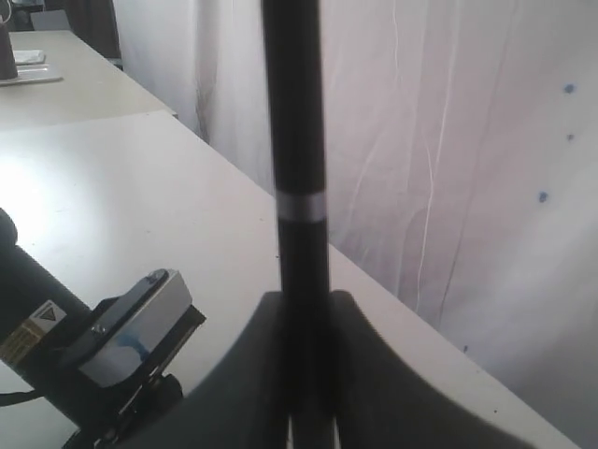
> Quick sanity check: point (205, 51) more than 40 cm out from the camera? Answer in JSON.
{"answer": true}
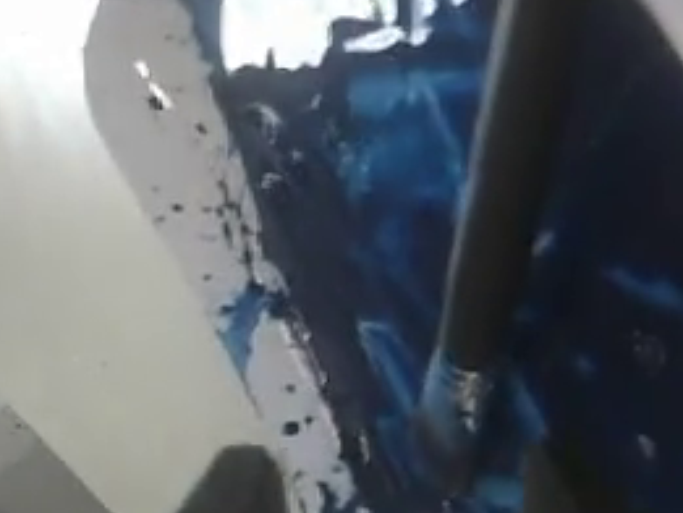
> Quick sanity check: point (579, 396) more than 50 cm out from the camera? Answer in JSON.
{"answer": false}
